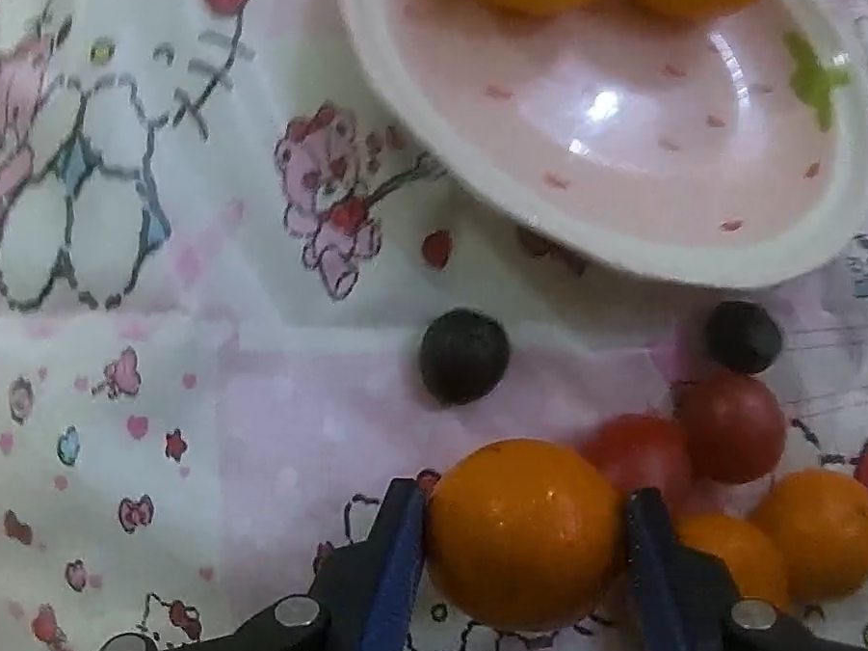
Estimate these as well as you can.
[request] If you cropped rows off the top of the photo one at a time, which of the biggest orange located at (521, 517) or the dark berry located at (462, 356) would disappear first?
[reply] the dark berry
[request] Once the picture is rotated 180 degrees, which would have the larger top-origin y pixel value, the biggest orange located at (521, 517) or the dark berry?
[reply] the dark berry
